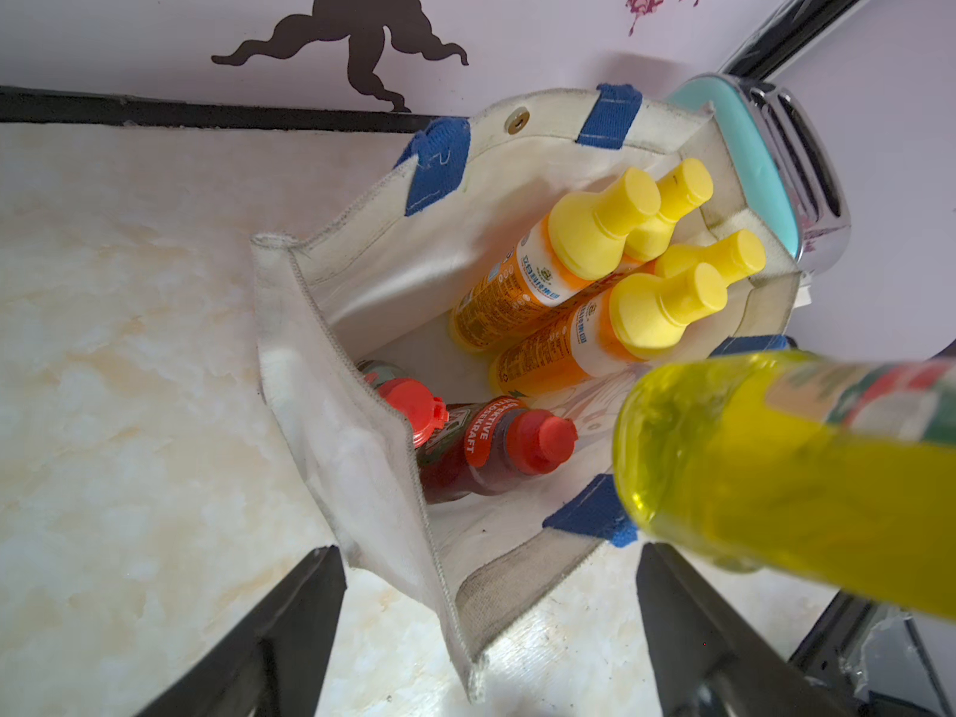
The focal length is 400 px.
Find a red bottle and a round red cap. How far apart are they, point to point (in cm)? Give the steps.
Red bottle: pixel (501, 441), depth: about 21.5 cm
Round red cap: pixel (408, 397), depth: about 16.9 cm
Difference in the image plane: about 4.9 cm
Depth difference = 21.5 - 16.9 = 4.6 cm
Distance = sqrt(difference in the image plane^2 + depth difference^2) = sqrt(4.9^2 + 4.6^2) = 6.7 cm
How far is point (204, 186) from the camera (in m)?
0.346
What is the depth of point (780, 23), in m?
0.621
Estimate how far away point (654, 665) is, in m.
0.082
